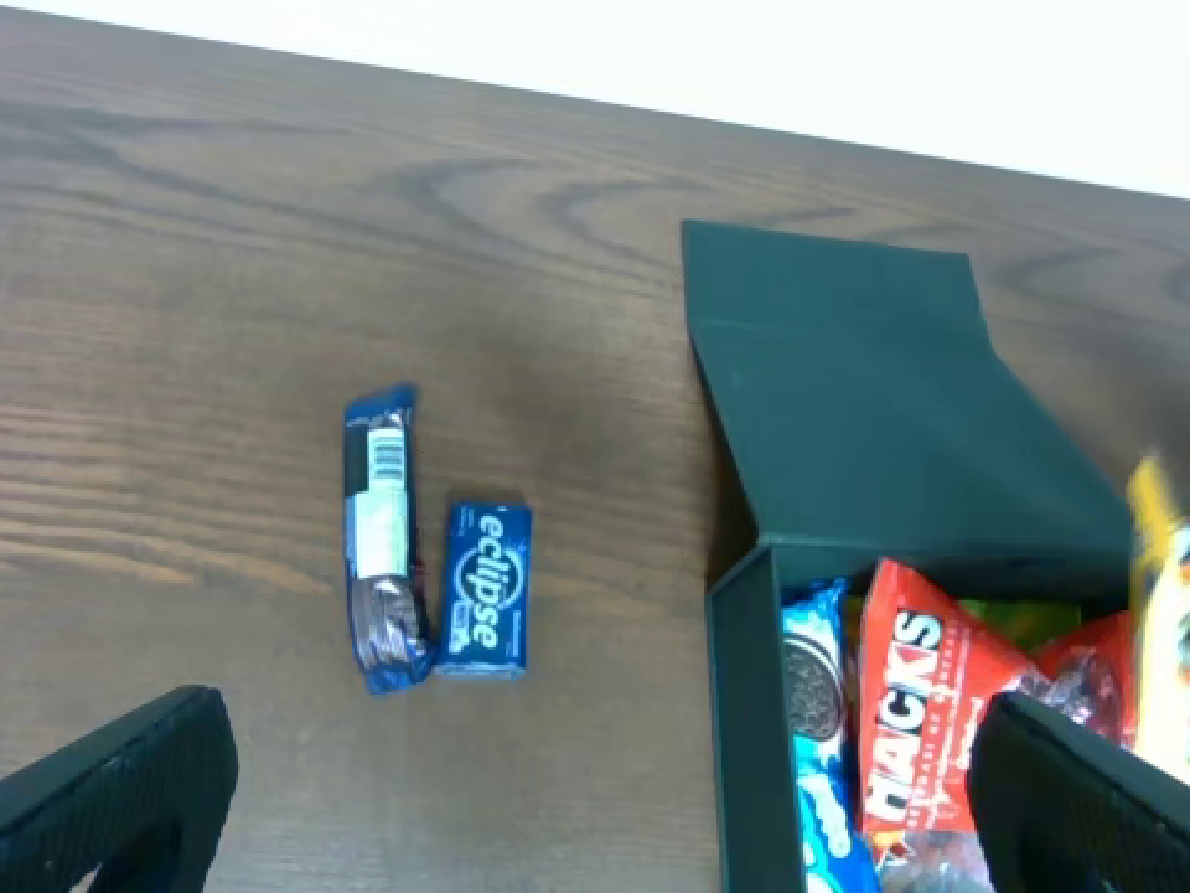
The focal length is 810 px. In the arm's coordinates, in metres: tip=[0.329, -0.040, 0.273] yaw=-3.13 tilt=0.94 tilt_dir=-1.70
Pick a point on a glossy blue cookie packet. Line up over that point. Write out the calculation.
Glossy blue cookie packet: pixel (824, 703)
Going straight down, the gripper lands at: (466, 822)
Error right in the picture ~ 0.146 m
Error up in the picture ~ 0.046 m
Picture right, in the arm's axes = (cos(yaw), sin(yaw)) = (cos(-3.13), sin(-3.13)) = (-1.000, -0.012)
Picture up, in the arm's axes = (-sin(yaw), cos(yaw)) = (0.012, -1.000)
Move = error right * picture right + error up * picture up = 0.146 * (-1.000, -0.012) + 0.046 * (0.012, -1.000) = (-0.145, -0.048) m
Goal = tip + move = (0.329, -0.040) + (-0.145, -0.048) = (0.184, -0.088) m
Distance to move = sqrt((-0.145)**2 + (-0.048)**2) = 0.153 m
Lined up to begin with (within 0.02 m)? 0.153 >= 0.02, so no
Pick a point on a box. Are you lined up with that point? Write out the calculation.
Box: pixel (896, 455)
Going straight down, the gripper lands at: (466, 822)
Error right in the picture ~ 0.195 m
Error up in the picture ~ 0.166 m
Picture right, in the arm's axes = (cos(yaw), sin(yaw)) = (cos(-3.13), sin(-3.13)) = (-1.000, -0.012)
Picture up, in the arm's axes = (-sin(yaw), cos(yaw)) = (0.012, -1.000)
Move = error right * picture right + error up * picture up = 0.195 * (-1.000, -0.012) + 0.166 * (0.012, -1.000) = (-0.193, -0.168) m
Goal = tip + move = (0.329, -0.040) + (-0.193, -0.168) = (0.136, -0.208) m
Distance to move = sqrt((-0.193)**2 + (-0.168)**2) = 0.256 m
Lined up (within 0.02 m)? 0.256 >= 0.02, so no
